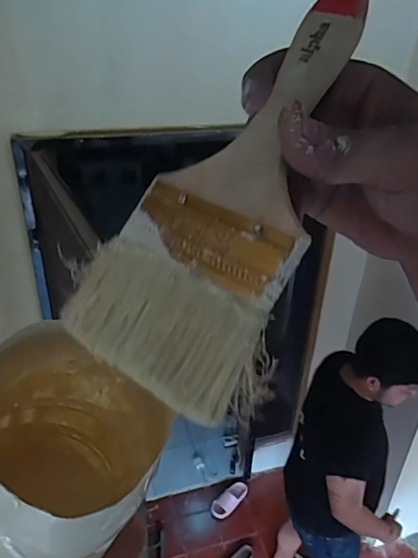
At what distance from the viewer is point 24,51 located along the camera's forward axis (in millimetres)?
1257

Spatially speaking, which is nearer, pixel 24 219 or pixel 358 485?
pixel 358 485

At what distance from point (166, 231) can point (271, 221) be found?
0.040 meters

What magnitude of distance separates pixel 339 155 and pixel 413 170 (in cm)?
3.1

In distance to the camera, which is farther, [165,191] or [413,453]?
[413,453]

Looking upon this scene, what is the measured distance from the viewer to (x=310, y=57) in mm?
183

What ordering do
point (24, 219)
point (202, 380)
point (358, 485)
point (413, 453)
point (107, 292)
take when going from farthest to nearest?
point (413, 453) → point (24, 219) → point (358, 485) → point (107, 292) → point (202, 380)

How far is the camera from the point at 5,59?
1277 millimetres

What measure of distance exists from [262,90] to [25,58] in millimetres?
1331

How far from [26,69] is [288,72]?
4.450 ft

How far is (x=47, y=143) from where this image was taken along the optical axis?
5.189ft

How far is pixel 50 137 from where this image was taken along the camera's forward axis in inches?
61.28

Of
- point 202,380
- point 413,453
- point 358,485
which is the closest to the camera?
point 202,380

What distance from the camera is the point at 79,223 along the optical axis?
3.545 ft

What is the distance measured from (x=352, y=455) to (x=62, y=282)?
123.3 cm

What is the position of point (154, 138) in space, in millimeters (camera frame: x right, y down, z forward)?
(-191, -495, 1643)

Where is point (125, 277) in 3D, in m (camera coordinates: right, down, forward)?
(-0.031, -0.001, 0.175)

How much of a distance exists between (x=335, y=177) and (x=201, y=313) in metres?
0.075

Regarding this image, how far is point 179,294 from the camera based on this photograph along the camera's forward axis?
0.167 m

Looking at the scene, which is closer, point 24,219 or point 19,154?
point 19,154

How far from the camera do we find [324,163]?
0.564 ft

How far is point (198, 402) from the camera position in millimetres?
153

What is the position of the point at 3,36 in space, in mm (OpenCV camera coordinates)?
(-531, -626, 1206)
